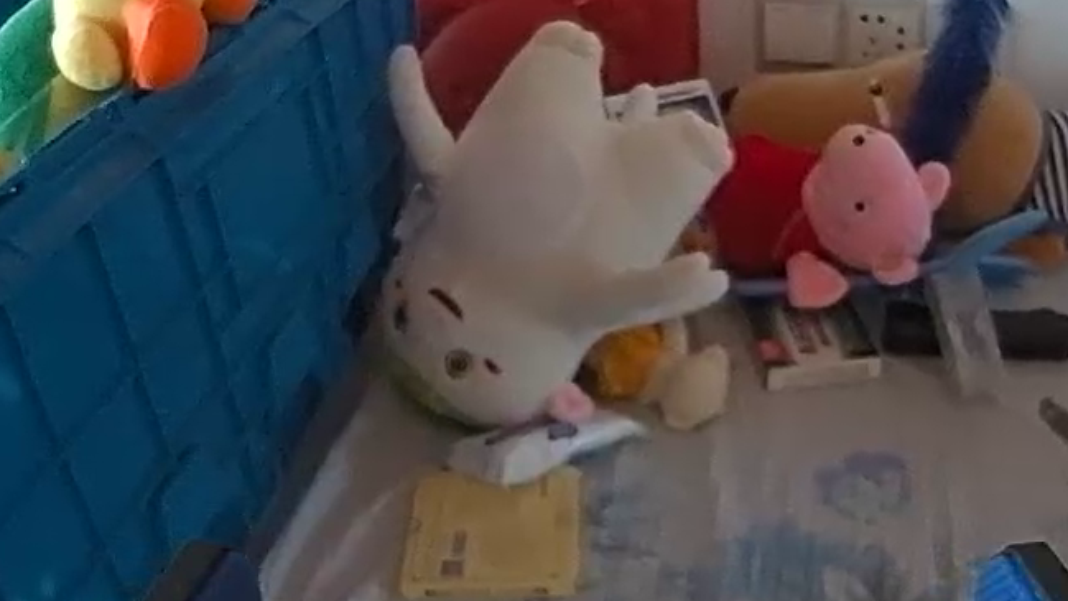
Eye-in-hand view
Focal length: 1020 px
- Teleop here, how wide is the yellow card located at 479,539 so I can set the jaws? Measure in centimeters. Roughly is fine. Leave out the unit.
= 10
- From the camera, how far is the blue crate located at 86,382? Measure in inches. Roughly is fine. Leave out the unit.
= 14
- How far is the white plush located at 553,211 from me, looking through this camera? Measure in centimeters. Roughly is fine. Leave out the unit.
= 61
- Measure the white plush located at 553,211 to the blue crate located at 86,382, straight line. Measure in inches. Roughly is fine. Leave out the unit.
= 12
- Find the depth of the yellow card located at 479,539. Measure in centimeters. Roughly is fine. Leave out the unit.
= 58
